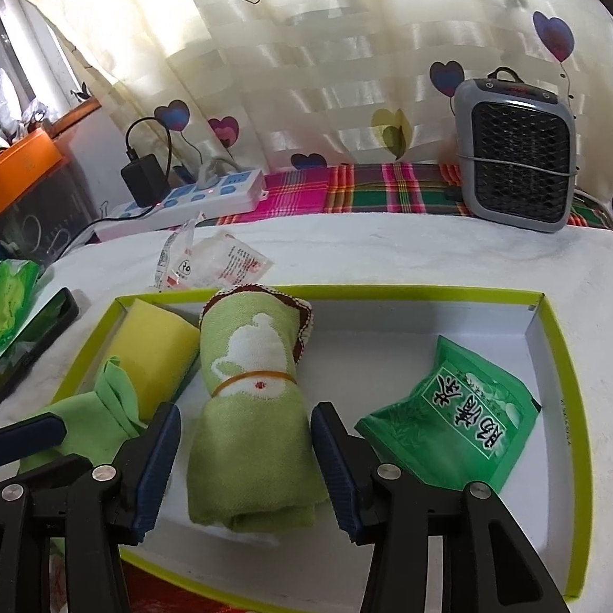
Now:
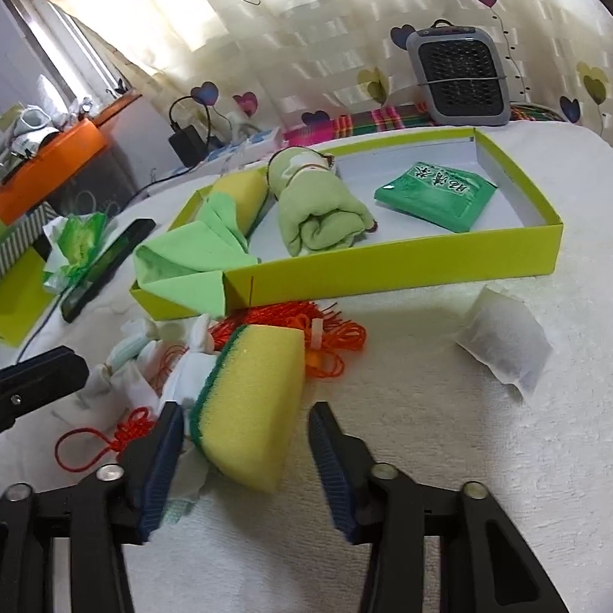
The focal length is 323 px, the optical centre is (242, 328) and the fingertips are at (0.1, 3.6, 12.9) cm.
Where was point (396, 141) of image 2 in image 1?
[418, 294]
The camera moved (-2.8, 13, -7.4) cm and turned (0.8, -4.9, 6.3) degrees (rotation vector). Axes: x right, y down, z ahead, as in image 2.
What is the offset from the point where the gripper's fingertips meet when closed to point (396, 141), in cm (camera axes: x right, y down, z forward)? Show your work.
Match in image 1: (418, 294)
Lens distortion: too large to triangulate
Depth ~ 21.4 cm
Right of the camera ~ 12.8 cm
Down from the camera ~ -15.6 cm
Offset = (right, down, depth) - fingertips = (12.8, -15.6, 21.4) - (0.1, 3.6, 12.9) = (12.7, -19.2, 8.5) cm
Would closing now pinch that exact spot? no
